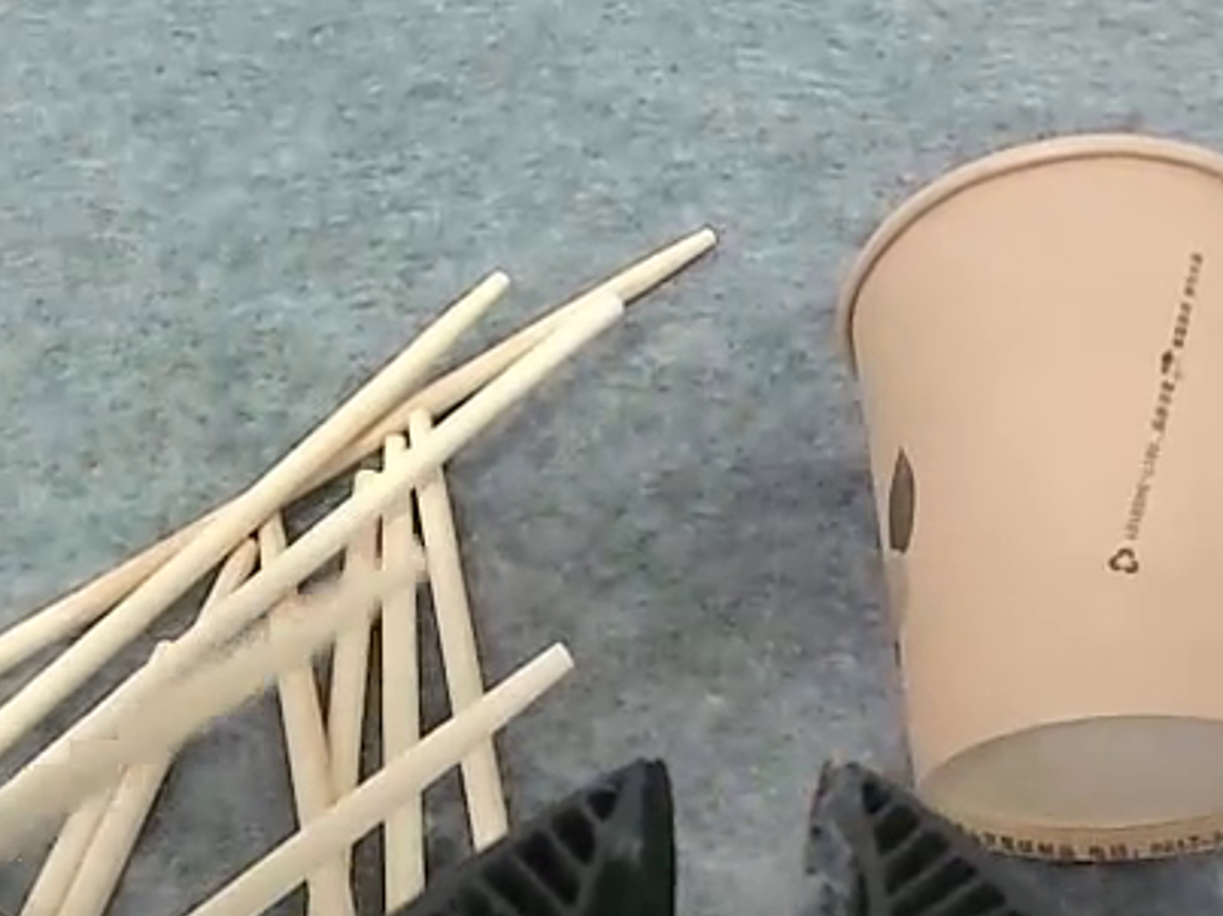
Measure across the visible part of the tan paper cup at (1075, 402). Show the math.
Real size: about 10.0 cm
Edges: (1064, 141), (1095, 856)
Size in the image = sqrt((1095 - 1064)^2 + (856 - 141)^2) = 716 px
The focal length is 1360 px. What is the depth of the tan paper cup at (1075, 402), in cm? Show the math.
Depth = focal length * real size / size in the image = 1360 * 10.0 / 716 = 19.0 cm
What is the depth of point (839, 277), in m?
0.282
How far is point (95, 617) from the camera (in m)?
0.245
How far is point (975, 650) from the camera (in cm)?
17.3
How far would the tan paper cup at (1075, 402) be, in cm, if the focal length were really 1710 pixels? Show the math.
Depth = focal length * real size / size in the image = 1710 * 10.0 / 716 = 23.9 cm
